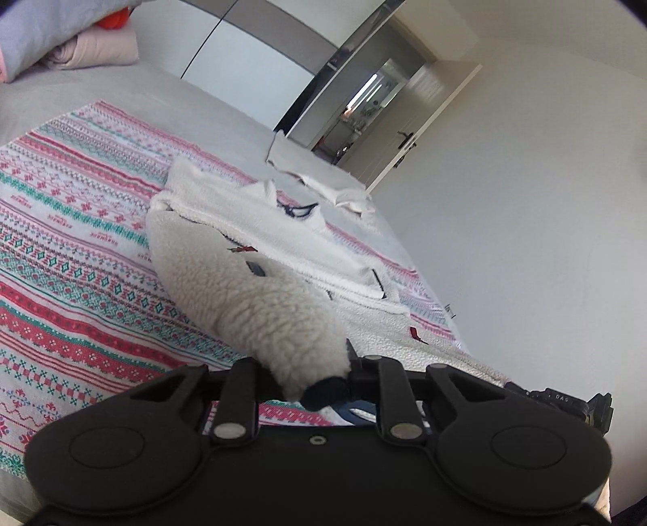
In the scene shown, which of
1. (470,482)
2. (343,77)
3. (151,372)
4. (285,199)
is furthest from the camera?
(343,77)

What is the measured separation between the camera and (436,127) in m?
2.090

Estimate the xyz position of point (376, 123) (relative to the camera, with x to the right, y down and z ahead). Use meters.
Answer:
(0.614, -1.545, 2.770)

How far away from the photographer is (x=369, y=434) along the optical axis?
0.201 ft

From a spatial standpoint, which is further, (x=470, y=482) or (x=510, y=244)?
(x=510, y=244)

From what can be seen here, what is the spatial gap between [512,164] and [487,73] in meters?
1.022

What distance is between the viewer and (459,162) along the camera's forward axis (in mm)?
1847

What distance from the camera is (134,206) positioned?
14.83 inches

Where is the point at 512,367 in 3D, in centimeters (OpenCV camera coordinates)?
(97.2, 46.3, 120.8)

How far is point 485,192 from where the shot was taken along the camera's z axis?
163.0 cm

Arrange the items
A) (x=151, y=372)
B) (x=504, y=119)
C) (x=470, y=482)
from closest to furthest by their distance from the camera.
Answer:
(x=470, y=482) < (x=151, y=372) < (x=504, y=119)

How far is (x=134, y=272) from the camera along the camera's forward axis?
0.309m

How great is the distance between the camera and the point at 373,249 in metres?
1.009

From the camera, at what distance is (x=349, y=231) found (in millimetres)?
993

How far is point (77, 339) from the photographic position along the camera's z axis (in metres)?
0.204

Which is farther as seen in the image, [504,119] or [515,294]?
[504,119]

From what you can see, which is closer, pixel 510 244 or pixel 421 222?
pixel 510 244

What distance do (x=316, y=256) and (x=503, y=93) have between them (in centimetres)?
216.5

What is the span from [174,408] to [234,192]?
53.1 centimetres

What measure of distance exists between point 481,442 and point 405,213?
225.4 cm

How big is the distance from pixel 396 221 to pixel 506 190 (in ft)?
2.939

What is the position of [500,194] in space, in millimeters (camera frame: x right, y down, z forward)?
(1117, -484, 1538)
